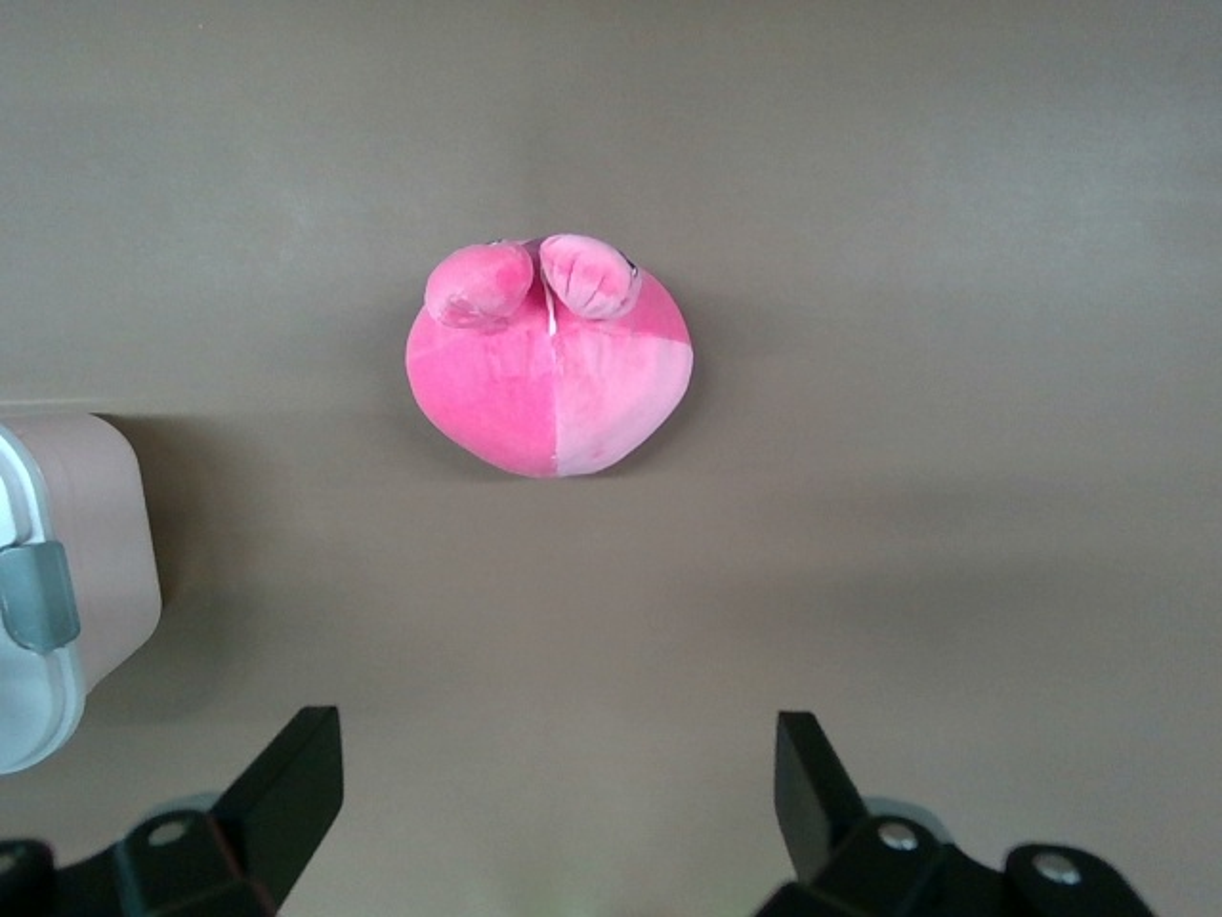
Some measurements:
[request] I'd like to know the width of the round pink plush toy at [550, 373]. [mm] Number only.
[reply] 184
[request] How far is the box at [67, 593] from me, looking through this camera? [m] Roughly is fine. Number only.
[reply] 0.44
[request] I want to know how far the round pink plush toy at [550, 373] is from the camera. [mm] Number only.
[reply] 417
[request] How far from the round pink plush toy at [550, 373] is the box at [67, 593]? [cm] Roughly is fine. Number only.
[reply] 32
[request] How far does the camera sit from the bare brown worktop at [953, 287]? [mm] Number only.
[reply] 553
